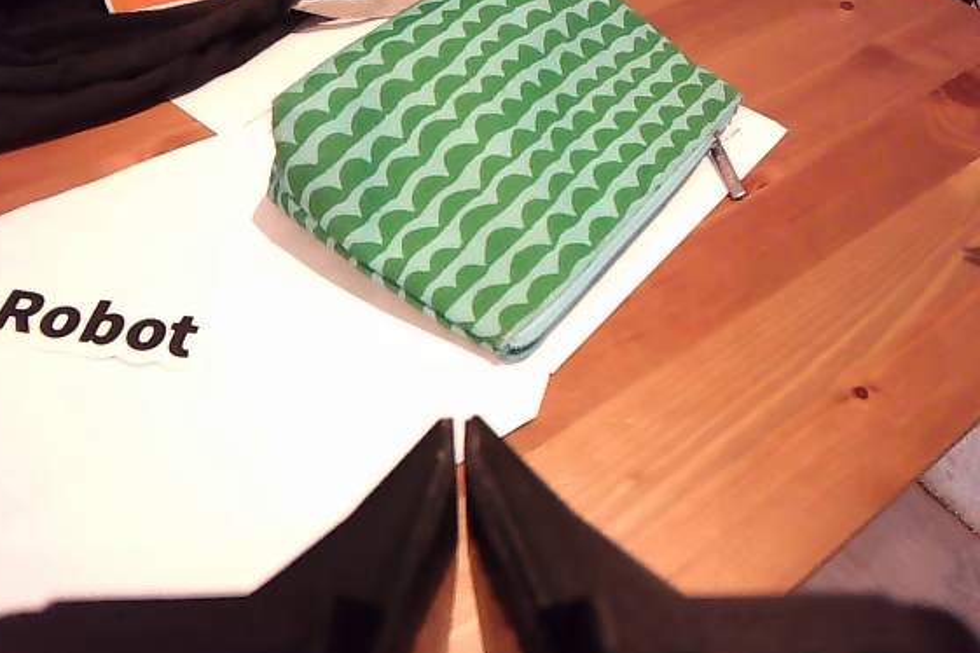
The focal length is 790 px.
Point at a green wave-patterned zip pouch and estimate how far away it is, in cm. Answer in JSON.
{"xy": [509, 130], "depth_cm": 34.0}
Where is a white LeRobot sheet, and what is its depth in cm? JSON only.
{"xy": [91, 435], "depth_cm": 28.5}
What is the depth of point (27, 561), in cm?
25.6
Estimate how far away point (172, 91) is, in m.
0.404
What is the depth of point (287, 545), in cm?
26.3
